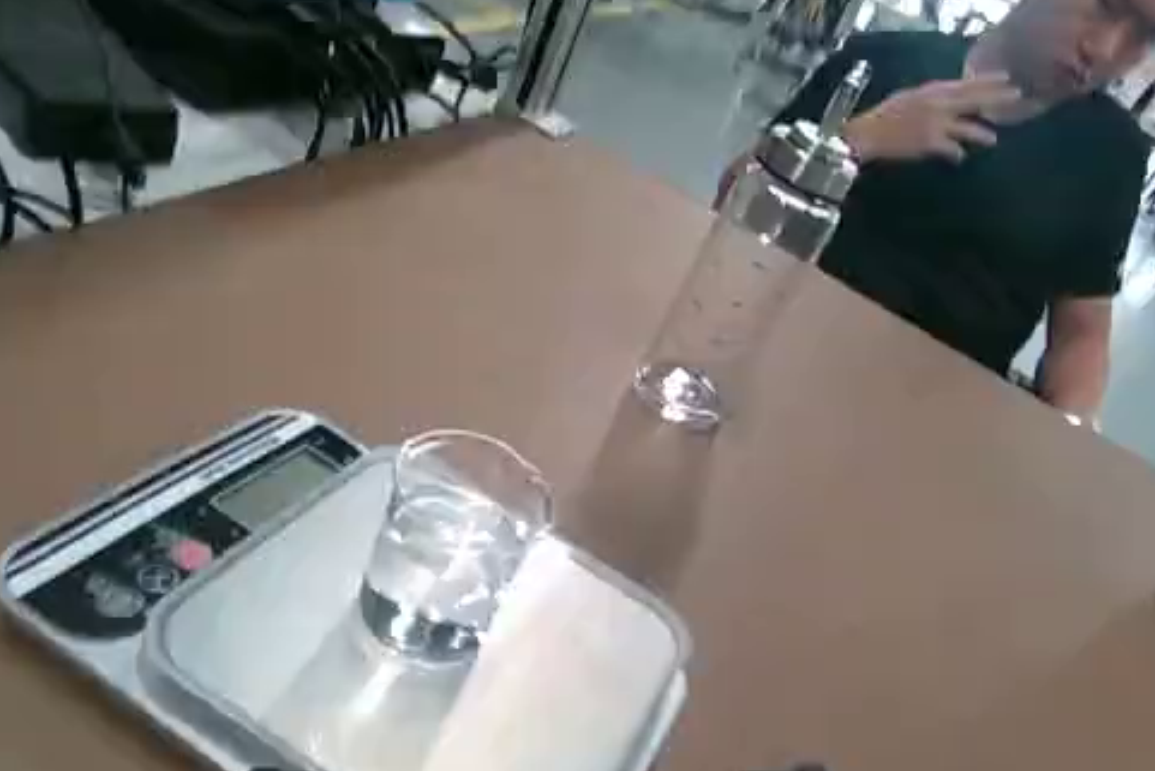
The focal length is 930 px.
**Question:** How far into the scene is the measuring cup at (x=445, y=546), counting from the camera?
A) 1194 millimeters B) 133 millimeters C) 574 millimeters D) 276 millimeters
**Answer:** D) 276 millimeters

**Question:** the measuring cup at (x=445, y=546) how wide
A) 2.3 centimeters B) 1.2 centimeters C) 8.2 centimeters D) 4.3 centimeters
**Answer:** D) 4.3 centimeters

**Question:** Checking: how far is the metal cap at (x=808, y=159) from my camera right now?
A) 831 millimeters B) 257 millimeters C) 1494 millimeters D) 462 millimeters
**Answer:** D) 462 millimeters

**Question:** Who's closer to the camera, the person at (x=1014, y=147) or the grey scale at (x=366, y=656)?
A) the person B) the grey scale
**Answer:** B) the grey scale

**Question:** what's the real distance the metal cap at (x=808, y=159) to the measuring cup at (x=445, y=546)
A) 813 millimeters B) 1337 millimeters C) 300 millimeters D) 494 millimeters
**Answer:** C) 300 millimeters

